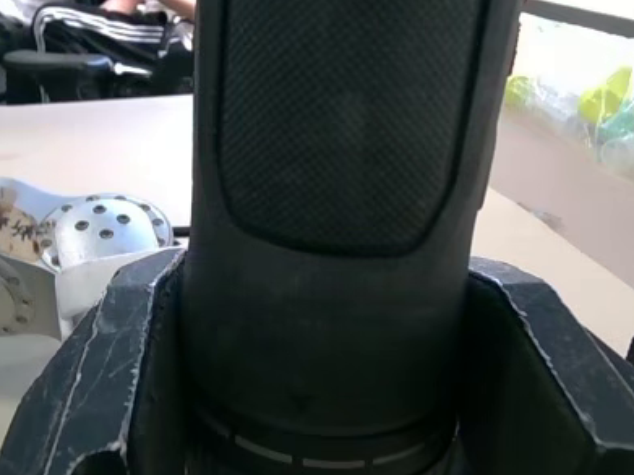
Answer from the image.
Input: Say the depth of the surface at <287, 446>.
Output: 3.0 inches
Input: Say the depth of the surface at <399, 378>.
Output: 2.9 inches
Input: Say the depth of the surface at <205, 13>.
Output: 2.4 inches
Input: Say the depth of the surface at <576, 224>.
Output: 18.1 inches
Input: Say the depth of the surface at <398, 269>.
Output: 2.7 inches
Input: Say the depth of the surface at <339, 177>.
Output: 2.4 inches
